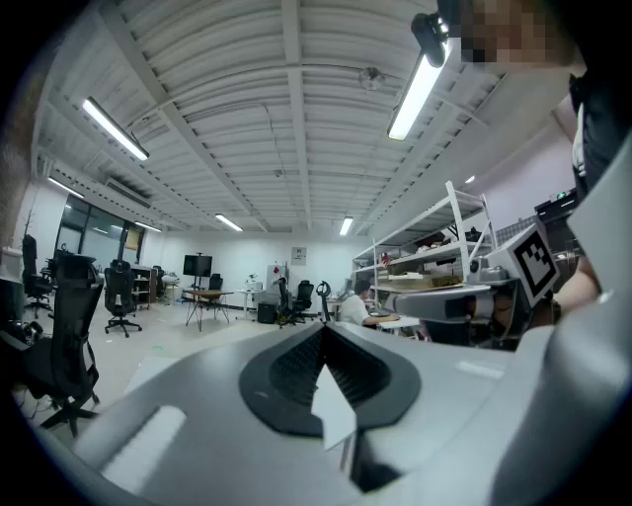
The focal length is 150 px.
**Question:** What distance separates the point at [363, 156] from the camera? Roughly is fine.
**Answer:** Roughly 198 centimetres.

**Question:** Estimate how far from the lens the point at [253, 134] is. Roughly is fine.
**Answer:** The point at [253, 134] sits about 157 centimetres away.

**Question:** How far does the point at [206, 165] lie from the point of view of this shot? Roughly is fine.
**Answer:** About 178 centimetres from the camera.

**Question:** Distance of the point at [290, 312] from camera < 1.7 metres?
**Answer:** no

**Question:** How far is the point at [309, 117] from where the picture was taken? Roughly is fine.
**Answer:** Looks like 139 centimetres.

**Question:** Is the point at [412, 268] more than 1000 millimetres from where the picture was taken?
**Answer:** yes

